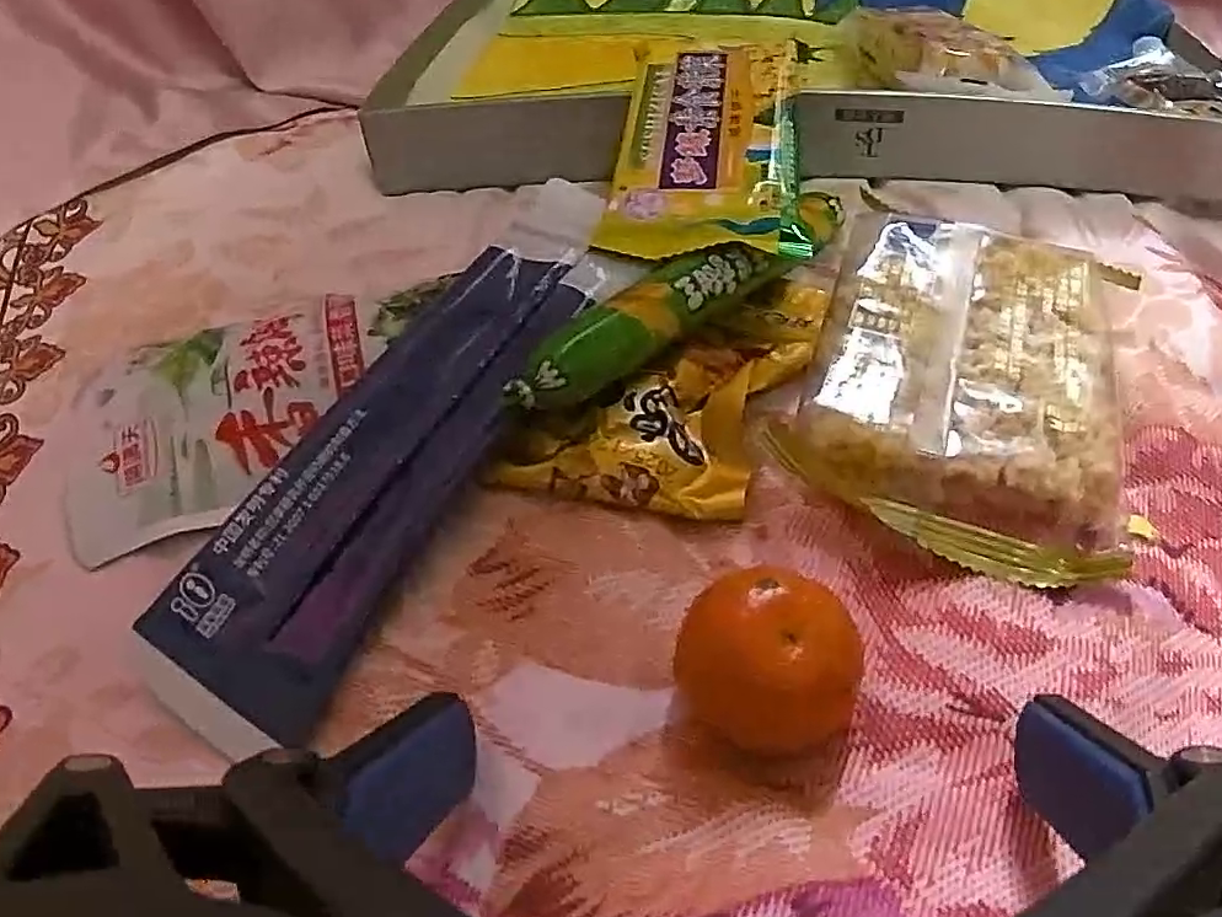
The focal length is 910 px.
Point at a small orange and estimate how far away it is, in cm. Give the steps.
Pixel: (767, 660)
Edges: (675, 639), (860, 685)
Size in pixels = √((860 − 675)² + (685 − 639)²) = 191 px
Physical size ≈ 3.3 cm
Depth = focal length × physical size / size in pixels = 910 × 3.3 / 191 = 15.7 cm
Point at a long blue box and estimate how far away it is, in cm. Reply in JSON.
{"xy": [359, 492], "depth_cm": 18.2}
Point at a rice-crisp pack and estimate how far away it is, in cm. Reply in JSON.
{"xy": [974, 381], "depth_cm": 20.5}
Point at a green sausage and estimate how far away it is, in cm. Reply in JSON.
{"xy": [642, 332], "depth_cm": 20.9}
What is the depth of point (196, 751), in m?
0.150
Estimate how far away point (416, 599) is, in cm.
18.1
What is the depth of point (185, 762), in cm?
14.8
